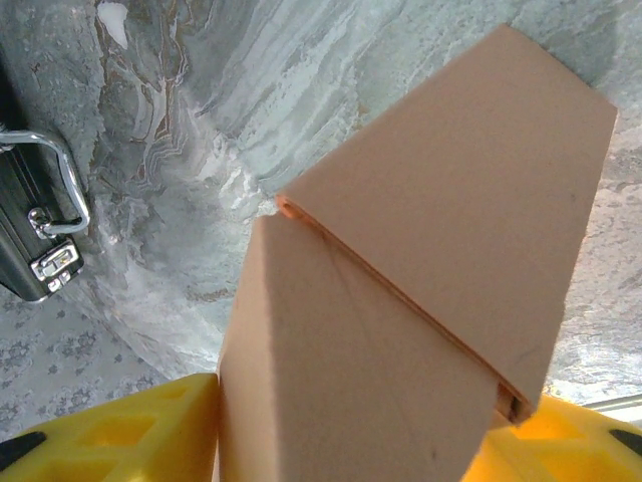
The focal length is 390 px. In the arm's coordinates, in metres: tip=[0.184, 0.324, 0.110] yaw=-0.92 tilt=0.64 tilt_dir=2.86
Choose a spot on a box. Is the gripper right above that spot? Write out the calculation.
Box: pixel (402, 301)
Going straight down, the gripper lands at: (450, 179)
Error right in the picture ~ 0.012 m (measured parallel to the ground, though from here the point appears left of the landing spot)
Error up in the picture ~ 0.037 m (measured parallel to the ground, though from here the point appears below the landing spot)
Picture right, in the arm's axes = (cos(yaw), sin(yaw)) = (cos(-0.92), sin(-0.92)) = (0.606, -0.796)
Picture up, in the arm's axes = (-sin(yaw), cos(yaw)) = (0.796, 0.606)
Move = error right * picture right + error up * picture up = 0.012 * (0.606, -0.796) + 0.037 * (0.796, 0.606) = (0.037, 0.013) m
New position = tip + move = (0.184, 0.324) + (0.037, 0.013) = (0.221, 0.337) m
Length of the move = sqrt(0.037**2 + 0.013**2) = 0.039 m
Lined up (within 0.02 m)? 0.039 >= 0.02, so no
